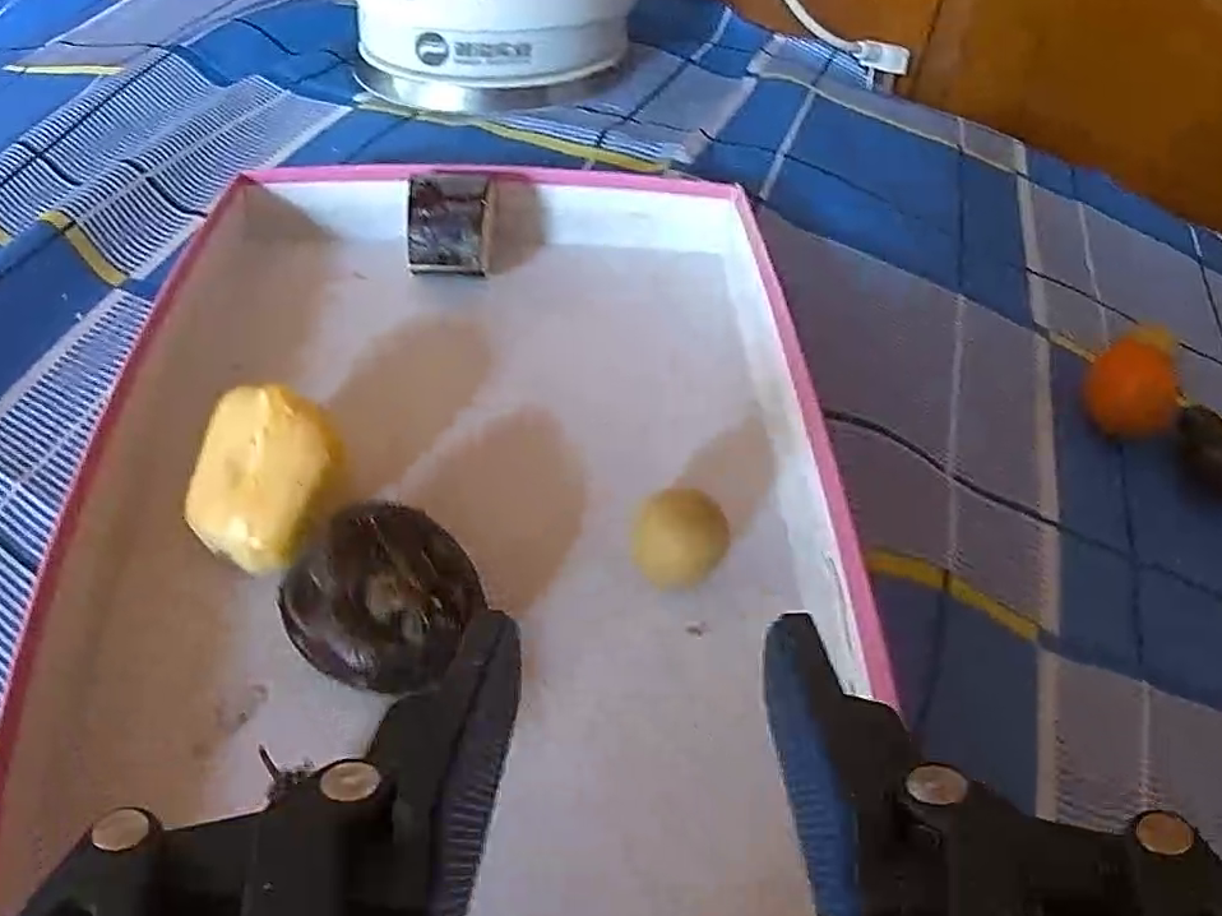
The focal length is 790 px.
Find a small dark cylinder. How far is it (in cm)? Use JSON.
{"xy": [450, 223], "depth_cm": 24.0}
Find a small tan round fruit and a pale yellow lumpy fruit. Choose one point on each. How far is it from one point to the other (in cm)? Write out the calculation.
Small tan round fruit: pixel (680, 536), depth ~ 18.4 cm
Pale yellow lumpy fruit: pixel (263, 476), depth ~ 17.0 cm
Difference in the image plane ~ 10.0 cm
Depth difference = 18.4 - 17.0 = 1.4 cm
Distance = sqrt(difference in the image plane**2 + depth difference**2) = sqrt(10.0**2 + 1.4**2) = 10.1 cm
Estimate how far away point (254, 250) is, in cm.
25.7
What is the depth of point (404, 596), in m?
0.157
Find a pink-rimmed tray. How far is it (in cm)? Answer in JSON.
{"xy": [666, 366], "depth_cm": 24.7}
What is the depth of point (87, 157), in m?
0.299
